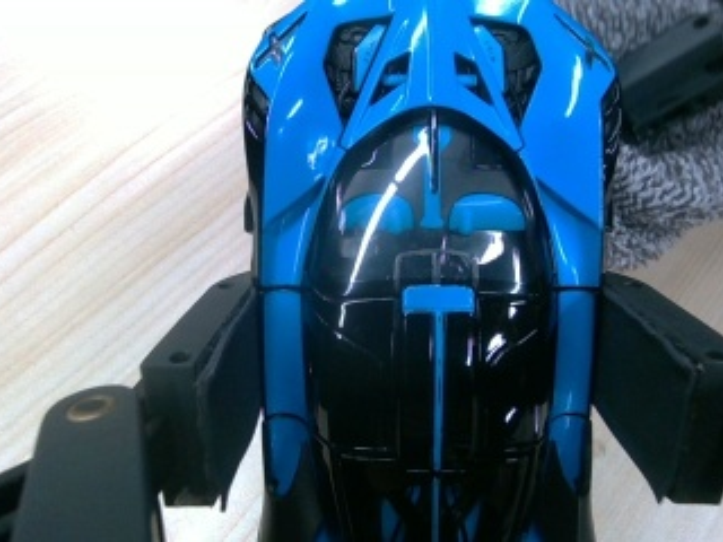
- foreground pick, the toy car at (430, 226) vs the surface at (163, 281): The toy car at (430, 226)
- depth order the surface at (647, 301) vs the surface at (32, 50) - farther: The surface at (32, 50)
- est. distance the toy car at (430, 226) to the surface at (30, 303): 7 inches
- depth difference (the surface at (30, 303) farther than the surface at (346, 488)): 4 inches
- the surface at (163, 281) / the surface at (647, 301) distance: 7 inches
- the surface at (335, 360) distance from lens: 3 inches
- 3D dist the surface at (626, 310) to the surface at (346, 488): 2 inches
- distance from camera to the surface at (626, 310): 3 inches
